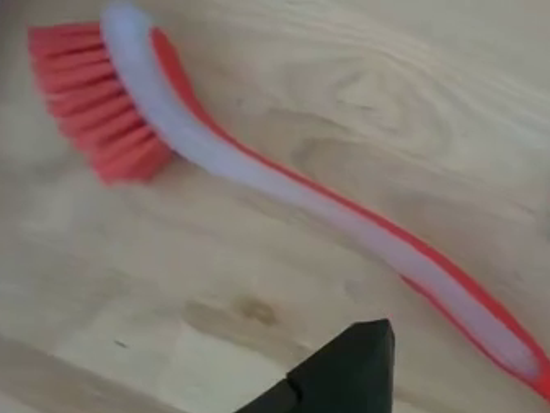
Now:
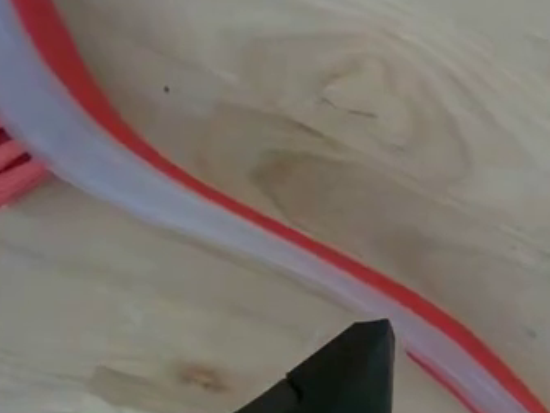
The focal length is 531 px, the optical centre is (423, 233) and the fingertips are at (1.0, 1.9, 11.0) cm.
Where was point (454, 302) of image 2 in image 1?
[449, 246]
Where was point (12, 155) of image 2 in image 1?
[146, 133]
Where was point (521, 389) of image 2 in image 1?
[514, 324]
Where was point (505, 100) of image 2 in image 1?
[469, 89]
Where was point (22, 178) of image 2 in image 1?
[151, 146]
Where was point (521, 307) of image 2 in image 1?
[506, 253]
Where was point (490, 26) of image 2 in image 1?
[452, 40]
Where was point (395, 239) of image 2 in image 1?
[398, 197]
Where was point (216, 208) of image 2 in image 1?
[271, 171]
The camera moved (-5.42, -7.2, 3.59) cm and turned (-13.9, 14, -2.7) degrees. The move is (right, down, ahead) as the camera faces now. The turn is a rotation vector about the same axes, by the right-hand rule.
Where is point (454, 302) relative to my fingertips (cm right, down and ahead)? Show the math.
Same point in image 1: (449, 246)
Lens distortion: small
Corrected for the turn = (449, 246) rotated by (13.9, -14, 2.7) degrees = (319, 112)
Disparity in y = 112 - 302 = -190 px
Pixels from centre = 112 - 233 = -121 px
Depth = (focal length * move down - pixels from centre * move ahead) / disparity = (531 * (-7.2) - (-121) * 3.59) / (-190) = (-3823.2 - (-434.39)) / (-190) = -3388.81 / (-190) = 17.8 cm
Right of the camera = (x - centre x) * depth / focal length = (454 - 423) * 17.8 / 531 = 1.0 cm
Down from the camera = (y - centre y) * depth / focal length = (302 - 233) * 17.8 / 531 = 2.3 cm
Offset = (right, down, depth) - fingertips = (1.0, 2.3, 17.8) - (1.0, 1.9, 11.0) = (0.0, 0.4, 6.8) cm
If I closed now, would that point be between the fingertips? no
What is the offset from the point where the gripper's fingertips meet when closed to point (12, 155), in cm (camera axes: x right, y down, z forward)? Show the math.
Same point in image 1: (146, 133)
Lens distortion: small
Corrected for the turn = (146, 133) rotated by (13.9, -14, 2.7) degrees = (-77, -67)
Disparity in y = -67 - 155 = -222 px
Pixels from centre = -67 - 233 = -300 px
Depth = (focal length * move down - pixels from centre * move ahead) / disparity = (531 * (-7.2) - (-300) * 3.59) / (-222) = (-3823.2 - (-1077)) / (-222) = -2746.2 / (-222) = 12.4 cm
Right of the camera ~ -9.8 cm
Down from the camera ~ -1.8 cm
Offset = (right, down, depth) - fingertips = (-9.8, -1.8, 12.4) - (1.0, 1.9, 11.0) = (-10.8, -3.7, 1.4) cm
If I closed now, would that point be between the fingertips? no
